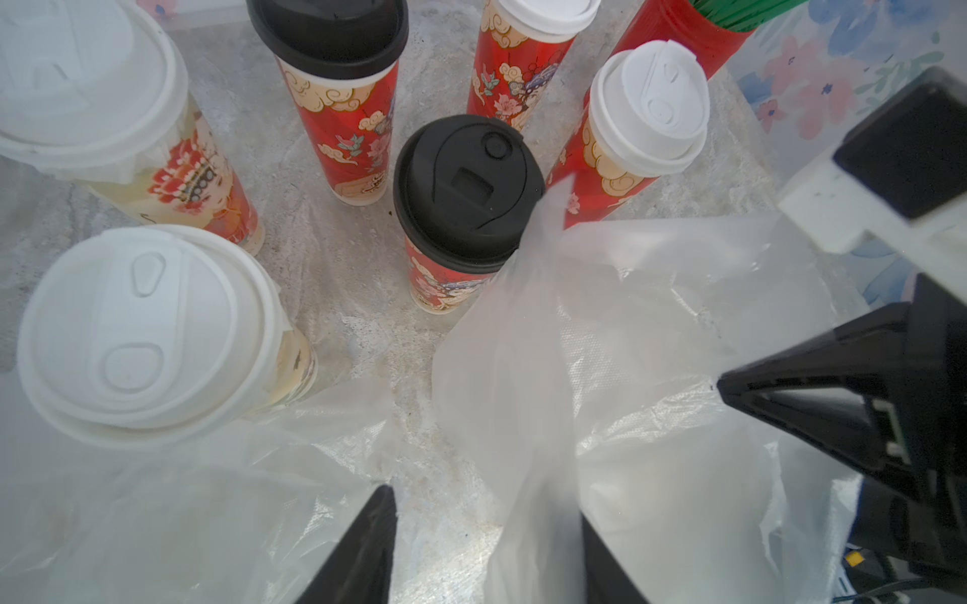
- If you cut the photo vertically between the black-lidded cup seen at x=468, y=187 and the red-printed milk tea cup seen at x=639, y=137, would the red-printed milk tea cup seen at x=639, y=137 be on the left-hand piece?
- No
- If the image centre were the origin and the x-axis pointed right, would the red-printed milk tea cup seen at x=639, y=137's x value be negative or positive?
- Positive
